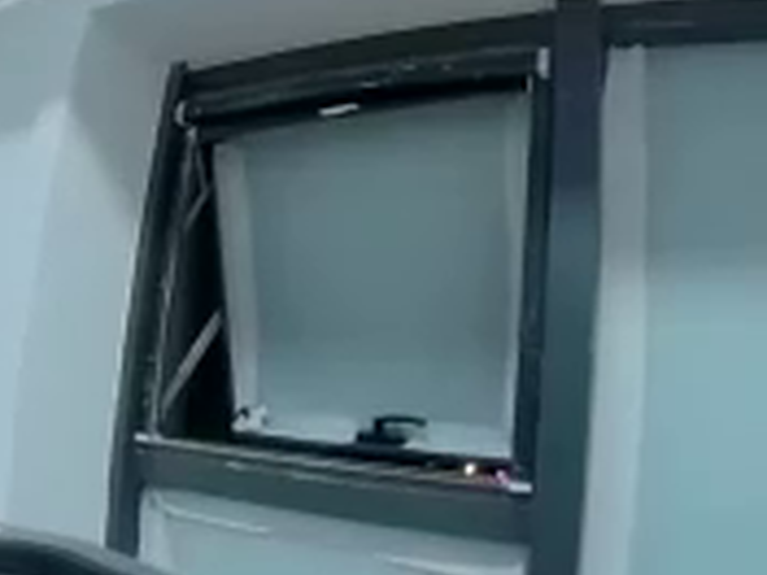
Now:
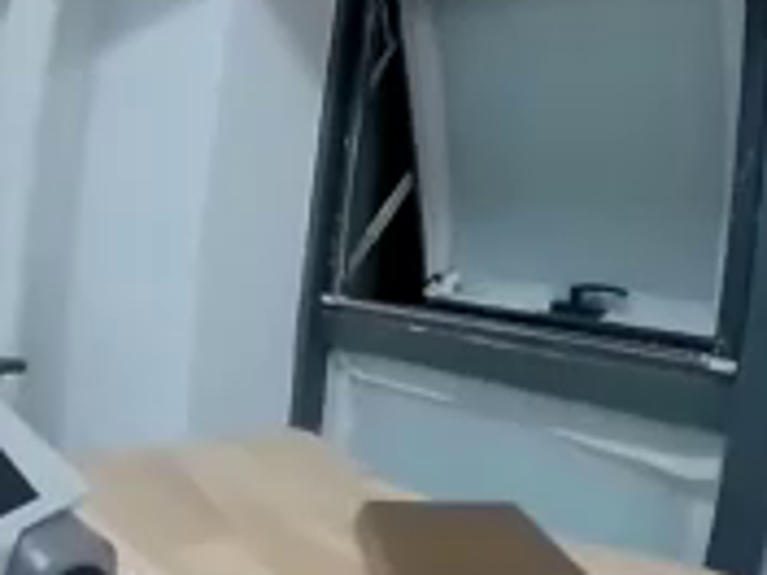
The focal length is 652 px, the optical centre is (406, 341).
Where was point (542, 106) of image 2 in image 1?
[345, 255]
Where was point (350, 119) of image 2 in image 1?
[165, 263]
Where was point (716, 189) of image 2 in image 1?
[501, 330]
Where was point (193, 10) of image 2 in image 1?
[15, 144]
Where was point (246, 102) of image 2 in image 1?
[67, 243]
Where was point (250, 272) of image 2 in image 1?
[67, 411]
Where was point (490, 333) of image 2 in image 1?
[304, 468]
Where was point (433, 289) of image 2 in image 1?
[242, 423]
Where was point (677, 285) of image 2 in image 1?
[470, 414]
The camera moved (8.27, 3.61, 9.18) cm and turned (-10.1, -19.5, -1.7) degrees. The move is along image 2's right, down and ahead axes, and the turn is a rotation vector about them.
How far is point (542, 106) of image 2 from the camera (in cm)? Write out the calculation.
Match in image 1: (345, 255)
Lens distortion: too large to triangulate
Depth ~ 128.4 cm
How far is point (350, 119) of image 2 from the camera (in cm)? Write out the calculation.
Match in image 1: (165, 263)
Lens distortion: too large to triangulate
Depth ~ 136.2 cm
